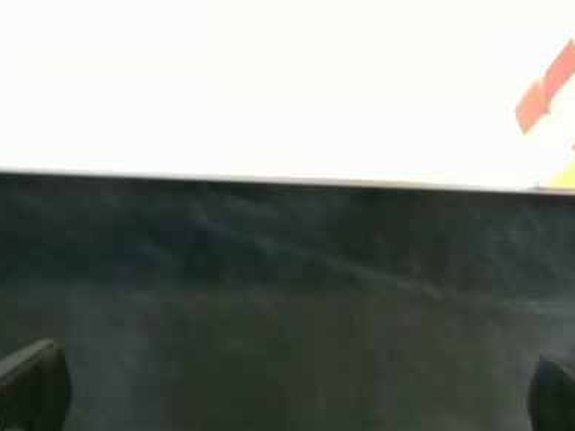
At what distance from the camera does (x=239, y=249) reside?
291 millimetres

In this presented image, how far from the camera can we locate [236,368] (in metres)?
0.259

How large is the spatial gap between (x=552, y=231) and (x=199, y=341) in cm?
24.0

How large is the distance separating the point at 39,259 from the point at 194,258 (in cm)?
8.6

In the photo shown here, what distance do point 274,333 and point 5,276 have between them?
151mm

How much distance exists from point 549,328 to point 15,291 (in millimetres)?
307

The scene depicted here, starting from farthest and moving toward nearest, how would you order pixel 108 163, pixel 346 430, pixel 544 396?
pixel 346 430
pixel 108 163
pixel 544 396

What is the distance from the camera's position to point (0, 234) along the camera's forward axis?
11.03 inches

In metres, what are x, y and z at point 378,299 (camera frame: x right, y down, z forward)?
(0.054, 0.050, 0.286)

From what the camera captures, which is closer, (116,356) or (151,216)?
(116,356)

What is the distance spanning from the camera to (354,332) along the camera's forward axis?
0.275 m

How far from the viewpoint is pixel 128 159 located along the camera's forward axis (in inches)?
8.34

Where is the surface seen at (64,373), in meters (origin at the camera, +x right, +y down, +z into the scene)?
(-0.044, 0.031, 0.097)

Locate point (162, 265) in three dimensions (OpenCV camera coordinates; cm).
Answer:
(-7.2, 2.9, 28.2)

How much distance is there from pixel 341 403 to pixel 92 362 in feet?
0.429

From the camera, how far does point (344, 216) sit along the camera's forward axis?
0.310 metres

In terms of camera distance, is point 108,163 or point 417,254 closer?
point 108,163

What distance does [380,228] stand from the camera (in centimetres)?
30.8

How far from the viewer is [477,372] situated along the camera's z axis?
27.1 cm

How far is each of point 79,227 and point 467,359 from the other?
0.237m

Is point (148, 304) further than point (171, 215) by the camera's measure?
No

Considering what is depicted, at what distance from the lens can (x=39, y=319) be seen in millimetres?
260

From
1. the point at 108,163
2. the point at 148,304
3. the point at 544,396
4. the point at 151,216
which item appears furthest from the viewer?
the point at 151,216
